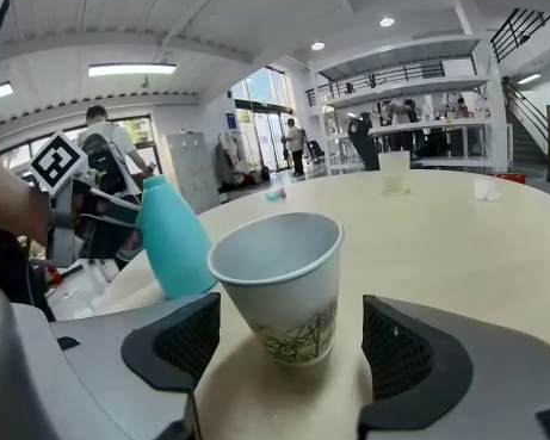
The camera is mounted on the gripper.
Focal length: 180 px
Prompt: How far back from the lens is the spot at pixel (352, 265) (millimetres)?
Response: approx. 195 mm

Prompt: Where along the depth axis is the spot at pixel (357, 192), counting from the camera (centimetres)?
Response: approx. 47.3 cm

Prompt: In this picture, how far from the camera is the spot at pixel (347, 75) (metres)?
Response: approx. 1.877 m

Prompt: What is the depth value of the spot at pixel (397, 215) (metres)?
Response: approx. 0.283 m

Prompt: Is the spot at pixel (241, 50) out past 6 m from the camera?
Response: no

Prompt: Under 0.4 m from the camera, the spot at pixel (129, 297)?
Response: yes

